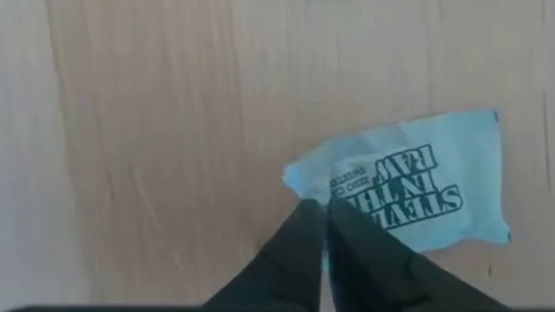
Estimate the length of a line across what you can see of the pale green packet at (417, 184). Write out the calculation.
Physical span ≈ 4.8 cm
Edges: (301, 197), (502, 175)
Span in the image = √((502 − 301)² + (197 − 175)²) = 202 px
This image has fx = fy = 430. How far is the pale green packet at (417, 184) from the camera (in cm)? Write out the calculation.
Distance from the camera = focal length × physical span / span in the image = 430 × 4.8 / 202 = 10.2 cm
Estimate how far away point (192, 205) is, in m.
0.104
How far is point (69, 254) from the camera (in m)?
0.106
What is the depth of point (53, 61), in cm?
10.1
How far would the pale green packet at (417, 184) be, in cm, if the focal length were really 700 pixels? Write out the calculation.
Distance from the camera = focal length × physical span / span in the image = 700 × 4.8 / 202 = 16.6 cm
